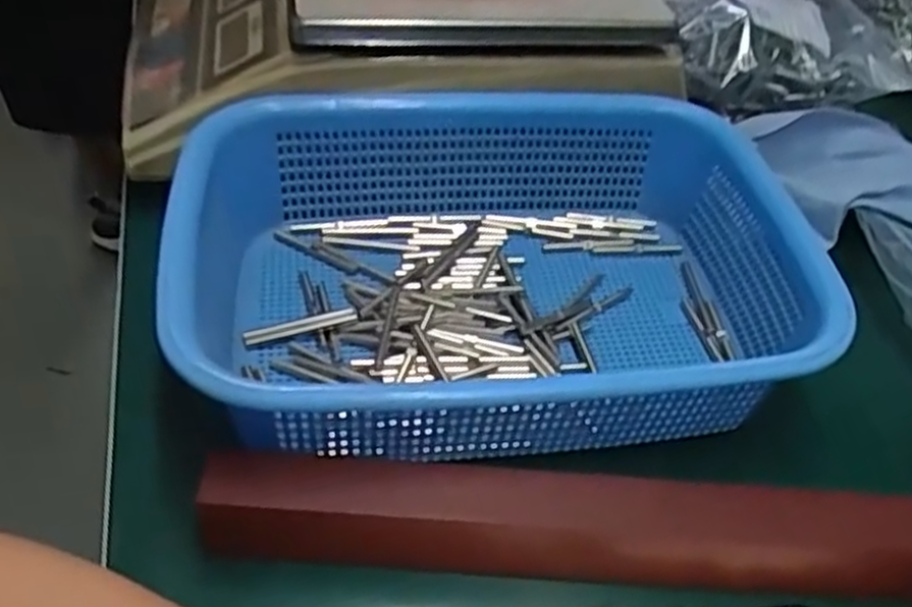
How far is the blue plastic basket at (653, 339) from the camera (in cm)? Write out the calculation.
Endpoints: (156, 303), (855, 303)
Physical size ≈ 33.8 cm
Size in pixels = 855 − 156 = 699 px
Focal length ≈ 800 px
Distance from the camera = focal length × physical size / size in pixels = 800 × 33.8 / 699 = 38.7 cm
